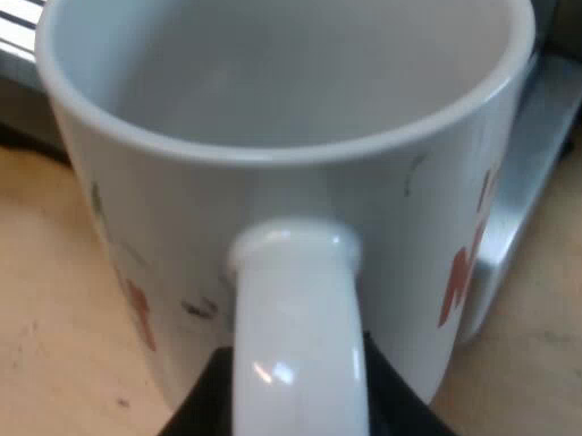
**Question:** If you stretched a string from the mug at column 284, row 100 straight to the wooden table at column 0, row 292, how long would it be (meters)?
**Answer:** 0.194 meters

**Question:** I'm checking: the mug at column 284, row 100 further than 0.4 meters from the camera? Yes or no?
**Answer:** no

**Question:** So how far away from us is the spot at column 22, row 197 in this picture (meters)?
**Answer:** 0.342 meters

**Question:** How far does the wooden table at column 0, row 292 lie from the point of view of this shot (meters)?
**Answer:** 0.305 meters

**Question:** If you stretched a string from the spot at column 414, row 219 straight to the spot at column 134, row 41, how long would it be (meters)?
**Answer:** 0.071 meters

